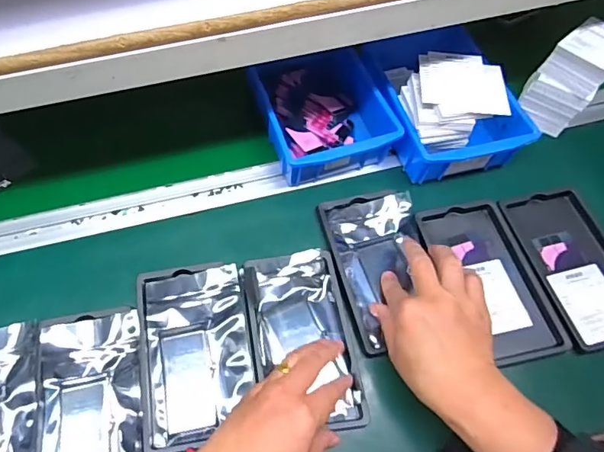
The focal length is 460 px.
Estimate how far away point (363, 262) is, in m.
0.46
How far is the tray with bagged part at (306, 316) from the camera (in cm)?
44.0
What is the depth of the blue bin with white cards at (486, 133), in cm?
53.9
